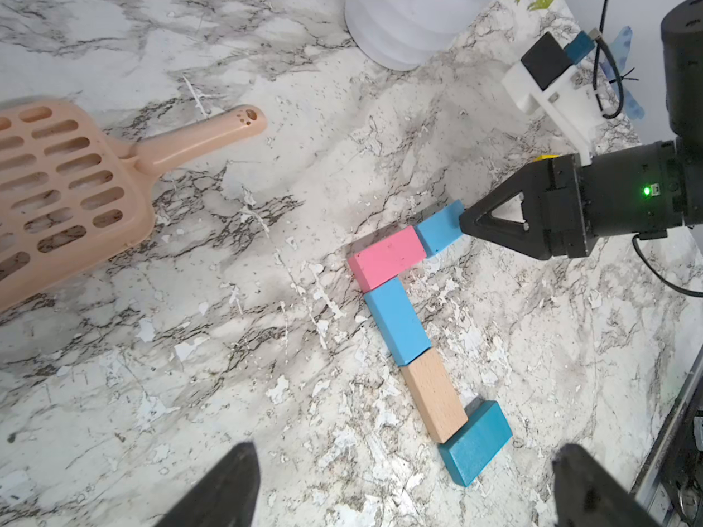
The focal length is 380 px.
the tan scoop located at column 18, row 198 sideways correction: Left by 19.8 centimetres.
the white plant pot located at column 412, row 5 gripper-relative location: Right by 0.7 centimetres, up by 11.3 centimetres and forward by 28.1 centimetres.
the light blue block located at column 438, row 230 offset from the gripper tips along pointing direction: 23.6 centimetres.
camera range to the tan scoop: 19.2 centimetres.
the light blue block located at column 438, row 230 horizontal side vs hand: Right.
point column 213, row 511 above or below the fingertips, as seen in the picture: Below.
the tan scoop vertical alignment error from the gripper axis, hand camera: Up by 2.2 centimetres.
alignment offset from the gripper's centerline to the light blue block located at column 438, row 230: Right by 3.0 centimetres and down by 5.0 centimetres.
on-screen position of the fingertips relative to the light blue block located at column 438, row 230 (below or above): Below.
